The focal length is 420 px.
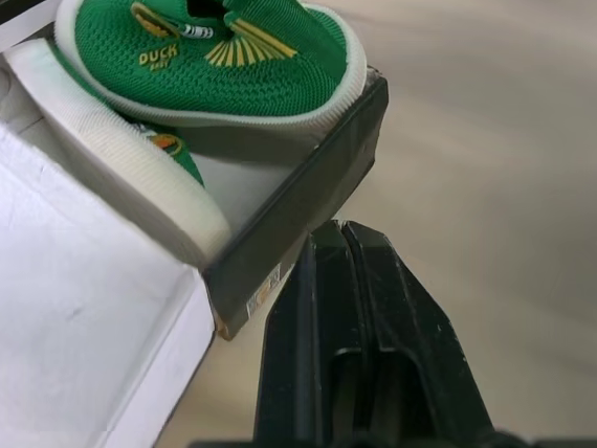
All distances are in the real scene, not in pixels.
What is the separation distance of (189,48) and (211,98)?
0.021 metres

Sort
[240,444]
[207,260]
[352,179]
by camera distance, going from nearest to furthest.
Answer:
[240,444], [207,260], [352,179]

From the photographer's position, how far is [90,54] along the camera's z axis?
15.7 cm

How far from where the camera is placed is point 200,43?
0.155 meters

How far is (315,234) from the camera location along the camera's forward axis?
0.087 metres

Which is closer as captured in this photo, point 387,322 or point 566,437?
point 387,322

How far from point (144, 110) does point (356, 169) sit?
0.305 feet

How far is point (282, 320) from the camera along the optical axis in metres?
0.068

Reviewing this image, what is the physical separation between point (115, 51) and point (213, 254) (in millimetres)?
94

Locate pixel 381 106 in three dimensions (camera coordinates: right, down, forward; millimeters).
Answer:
(36, -51, 175)

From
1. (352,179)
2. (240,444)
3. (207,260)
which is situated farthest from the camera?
(352,179)

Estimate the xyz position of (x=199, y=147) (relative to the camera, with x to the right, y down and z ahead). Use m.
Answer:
(-0.044, -0.034, 0.184)

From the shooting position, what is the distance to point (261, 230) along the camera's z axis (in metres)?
0.129

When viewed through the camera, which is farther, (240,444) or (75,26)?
(75,26)

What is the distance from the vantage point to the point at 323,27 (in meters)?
0.154

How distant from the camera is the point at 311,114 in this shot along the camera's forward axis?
156mm

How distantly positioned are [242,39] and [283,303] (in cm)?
11.5

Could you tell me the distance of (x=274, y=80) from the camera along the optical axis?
15.4 centimetres

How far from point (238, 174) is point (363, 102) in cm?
6.2

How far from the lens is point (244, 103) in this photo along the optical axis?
0.156 m

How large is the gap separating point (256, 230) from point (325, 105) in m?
0.060

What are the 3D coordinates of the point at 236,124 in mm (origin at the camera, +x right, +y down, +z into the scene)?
(-25, -40, 164)
